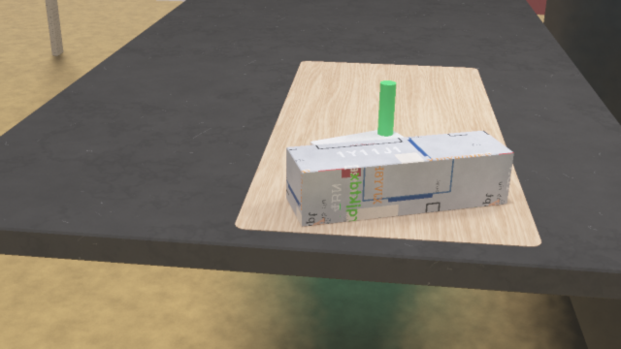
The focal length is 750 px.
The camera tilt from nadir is 66°.
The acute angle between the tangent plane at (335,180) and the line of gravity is 0°.
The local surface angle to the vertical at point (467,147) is 90°.
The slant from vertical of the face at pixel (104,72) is 90°.
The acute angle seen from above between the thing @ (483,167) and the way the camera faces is 75°.
